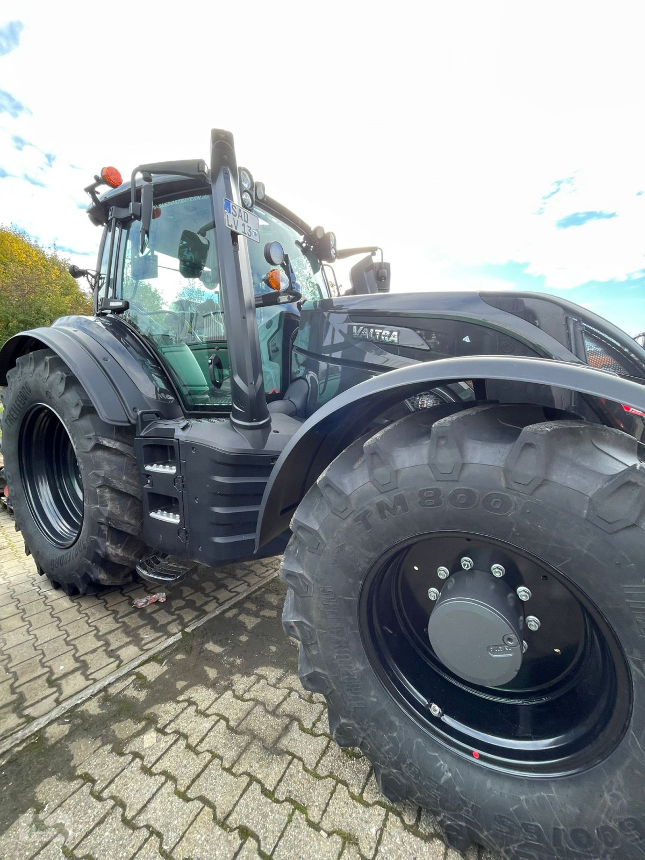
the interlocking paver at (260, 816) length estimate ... 0.19 meters
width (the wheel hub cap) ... 0.30 meters
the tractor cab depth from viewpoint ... 2.66 meters
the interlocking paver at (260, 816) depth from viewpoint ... 1.68 meters
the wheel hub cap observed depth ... 1.51 meters
